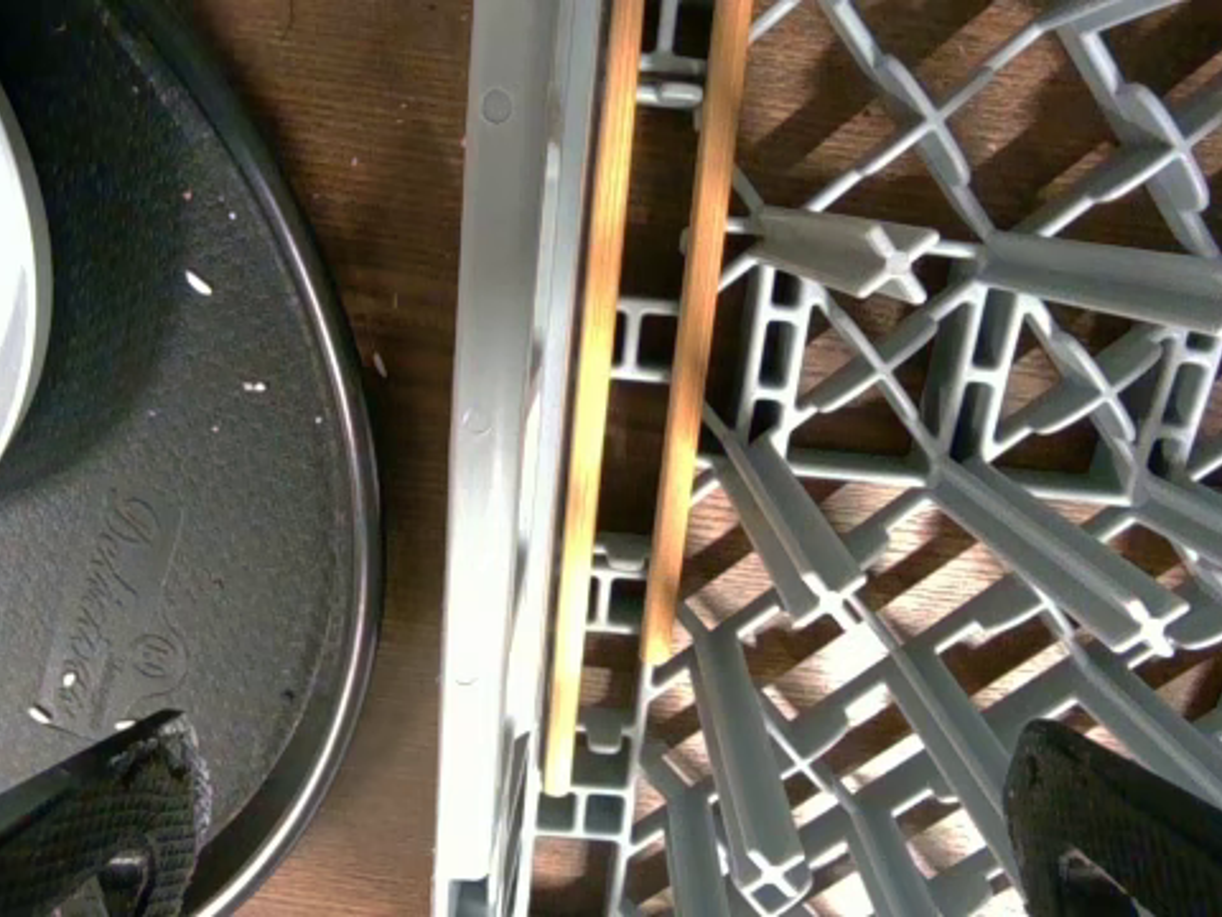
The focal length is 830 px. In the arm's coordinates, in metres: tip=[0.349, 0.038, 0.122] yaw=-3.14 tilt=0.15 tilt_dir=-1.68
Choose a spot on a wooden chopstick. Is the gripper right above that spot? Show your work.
Wooden chopstick: at (678, 431)
Going straight down, the gripper lands at: (588, 479)
Gap right in the picture ~ 0.021 m
Gap up in the picture ~ 0.012 m
Picture right, in the arm's axes = (cos(yaw), sin(yaw)) = (cos(-3.14), sin(-3.14)) = (-1.000, -0.002)
Picture up, in the arm's axes = (-sin(yaw), cos(yaw)) = (0.002, -1.000)
Move = gap right * picture right + gap up * picture up = 0.021 * (-1.000, -0.002) + 0.012 * (0.002, -1.000) = (-0.021, -0.012) m
Target = tip + move = (0.349, 0.038) + (-0.021, -0.012) = (0.328, 0.026) m
Distance to move = sqrt((-0.021)**2 + (-0.012)**2) = 0.024 m
Lined up (within 0.02 m)? 0.024 >= 0.02, so no
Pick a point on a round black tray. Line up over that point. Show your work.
Round black tray: at (151, 576)
Going straight down, the gripper lands at: (588, 479)
Gap right in the picture ~ -0.121 m
Gap up in the picture ~ -0.036 m
Picture right, in the arm's axes = (cos(yaw), sin(yaw)) = (cos(-3.14), sin(-3.14)) = (-1.000, -0.002)
Picture up, in the arm's axes = (-sin(yaw), cos(yaw)) = (0.002, -1.000)
Move = gap right * picture right + gap up * picture up = -0.121 * (-1.000, -0.002) + (-0.036) * (0.002, -1.000) = (0.121, 0.036) m
Target = tip + move = (0.349, 0.038) + (0.121, 0.036) = (0.470, 0.074) m
Distance to move = sqrt(0.121**2 + 0.036**2) = 0.126 m
Lined up to begin with (within 0.02 m)? 0.126 >= 0.02, so no
